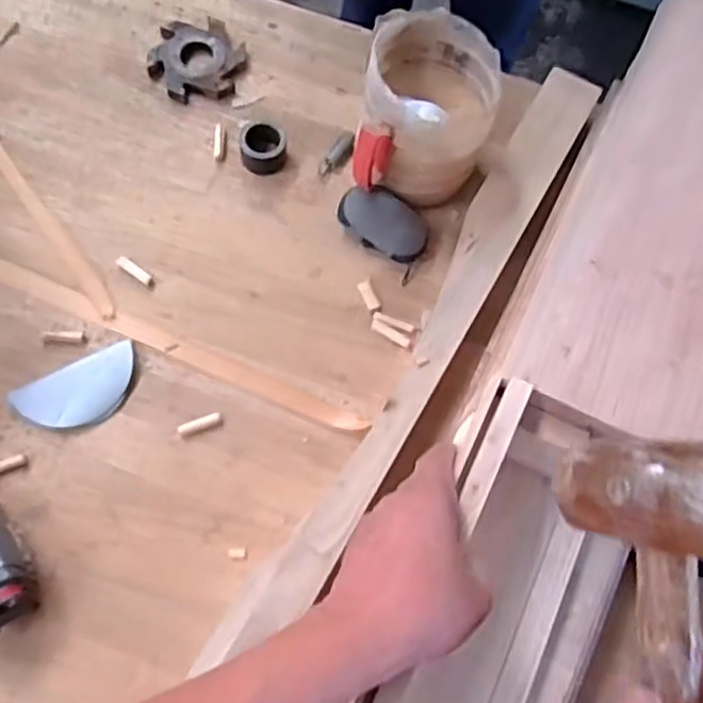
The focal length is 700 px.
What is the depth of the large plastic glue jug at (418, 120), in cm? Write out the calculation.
Opposite edges: (427, 10), (427, 207)
Real size ≈ 18.9 cm
Size in pixels = 207 - 10 = 197 px
Distance from the camera = focal length · real size / size in pixels = 700 · 18.9 / 197 = 67.2 cm
